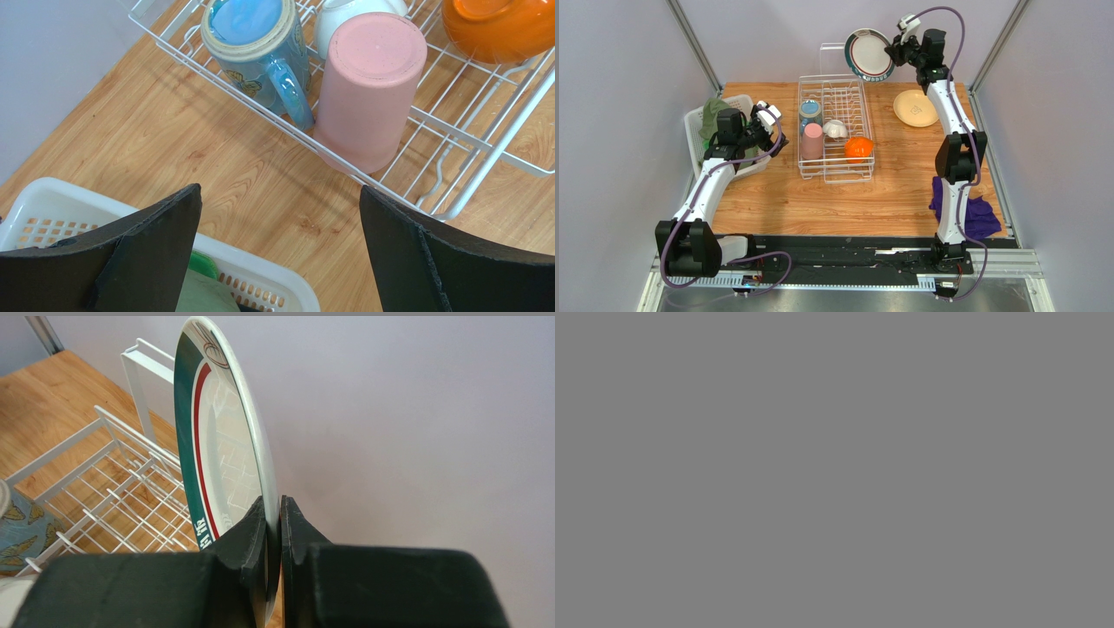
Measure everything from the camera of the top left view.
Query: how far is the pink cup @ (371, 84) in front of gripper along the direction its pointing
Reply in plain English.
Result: In the pointing direction, the distance still to close between the jaws and the pink cup @ (371, 84) is 6.4cm.
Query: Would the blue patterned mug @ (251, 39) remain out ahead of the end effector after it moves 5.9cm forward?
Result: Yep
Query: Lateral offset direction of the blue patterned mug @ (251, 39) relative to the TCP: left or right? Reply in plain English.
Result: From the hand's current position, the blue patterned mug @ (251, 39) is to the left.
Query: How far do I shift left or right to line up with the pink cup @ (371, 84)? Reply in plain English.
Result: Seen from the wrist camera, the pink cup @ (371, 84) is offset from the fingertips by 5.6cm right.
